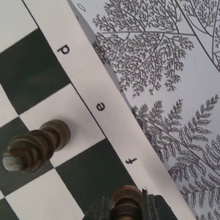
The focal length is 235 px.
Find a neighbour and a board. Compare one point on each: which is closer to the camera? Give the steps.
Neighbour: at (35, 149), depth: about 9.2 cm
Board: at (81, 78), depth: about 13.4 cm
Comparison: 9.2 < 13.4
Answer: neighbour
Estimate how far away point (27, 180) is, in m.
0.14
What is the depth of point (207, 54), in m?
0.13
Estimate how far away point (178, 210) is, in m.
0.14
